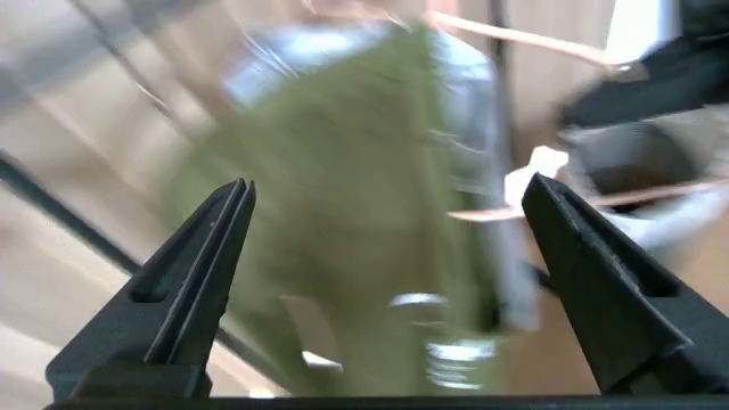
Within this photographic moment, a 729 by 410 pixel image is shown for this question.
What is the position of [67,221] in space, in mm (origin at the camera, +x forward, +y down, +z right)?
(411, 20, -321)

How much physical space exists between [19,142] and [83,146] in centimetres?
7.7

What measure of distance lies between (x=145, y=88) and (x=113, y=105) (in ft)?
0.180

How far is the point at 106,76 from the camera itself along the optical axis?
51.2 cm

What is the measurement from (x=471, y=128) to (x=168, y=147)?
1.528 ft

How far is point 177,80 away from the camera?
53.7 centimetres

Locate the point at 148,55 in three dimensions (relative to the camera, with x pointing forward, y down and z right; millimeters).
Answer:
(510, -204, -287)

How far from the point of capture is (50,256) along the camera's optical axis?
60.2 centimetres

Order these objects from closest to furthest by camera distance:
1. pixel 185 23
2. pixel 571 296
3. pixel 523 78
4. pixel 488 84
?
pixel 571 296
pixel 488 84
pixel 185 23
pixel 523 78

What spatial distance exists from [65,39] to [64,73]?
4.8 centimetres

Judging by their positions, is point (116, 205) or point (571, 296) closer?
point (571, 296)

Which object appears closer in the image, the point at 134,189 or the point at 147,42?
the point at 147,42

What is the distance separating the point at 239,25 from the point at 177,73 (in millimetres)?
129

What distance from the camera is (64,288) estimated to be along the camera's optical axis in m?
0.623

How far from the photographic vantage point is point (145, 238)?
66.4 centimetres

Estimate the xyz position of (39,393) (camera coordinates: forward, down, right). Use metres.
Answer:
(0.691, 0.355, -0.592)

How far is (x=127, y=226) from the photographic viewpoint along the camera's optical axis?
63.2cm

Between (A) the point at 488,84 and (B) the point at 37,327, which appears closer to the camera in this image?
(A) the point at 488,84

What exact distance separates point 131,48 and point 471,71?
17.60 inches

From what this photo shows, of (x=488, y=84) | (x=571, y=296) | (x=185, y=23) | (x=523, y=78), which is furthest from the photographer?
(x=523, y=78)

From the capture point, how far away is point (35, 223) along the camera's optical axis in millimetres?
555

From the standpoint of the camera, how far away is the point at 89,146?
1.879 feet

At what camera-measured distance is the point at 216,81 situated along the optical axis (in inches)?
24.70
